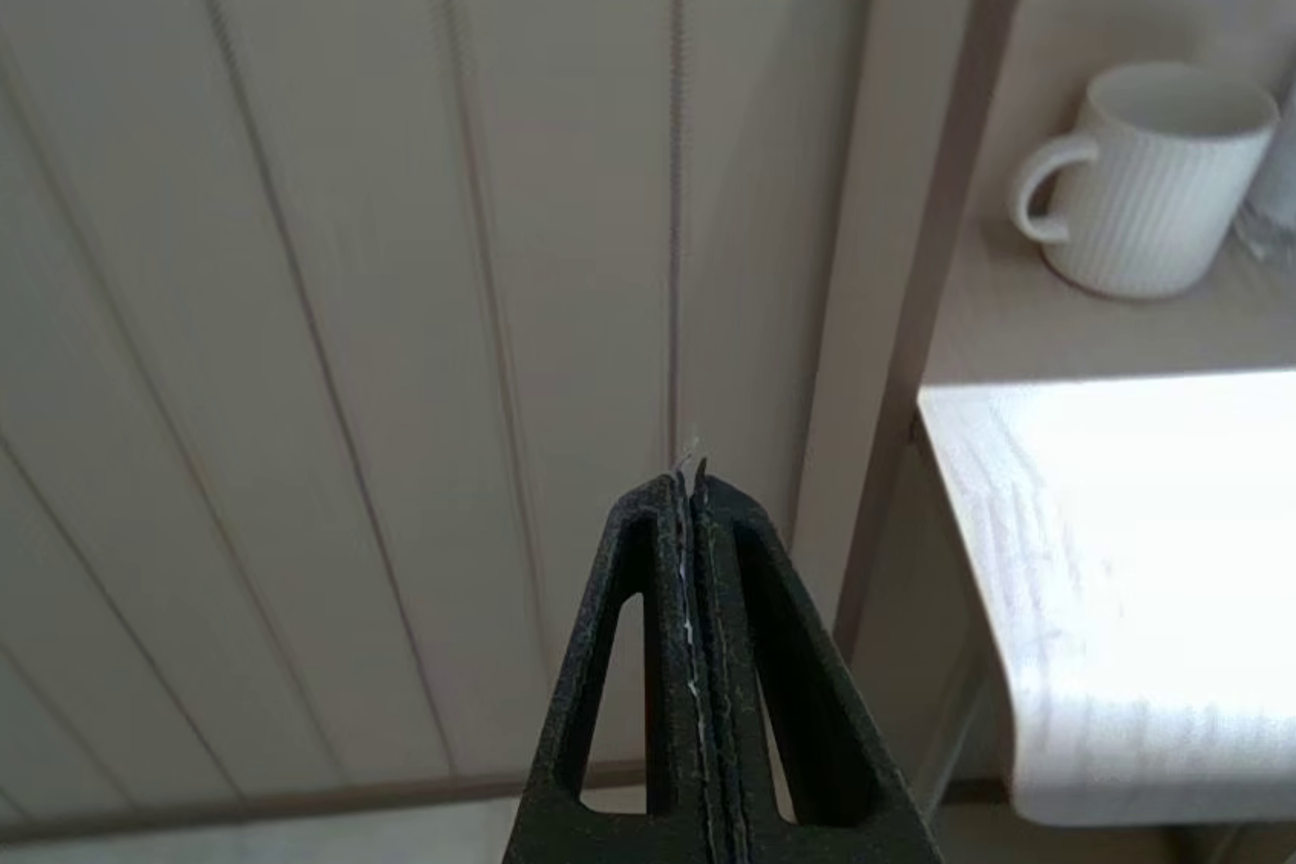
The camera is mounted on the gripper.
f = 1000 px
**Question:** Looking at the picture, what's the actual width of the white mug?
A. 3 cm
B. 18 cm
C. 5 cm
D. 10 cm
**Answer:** D

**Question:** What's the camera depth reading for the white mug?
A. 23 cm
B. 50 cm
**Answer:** B

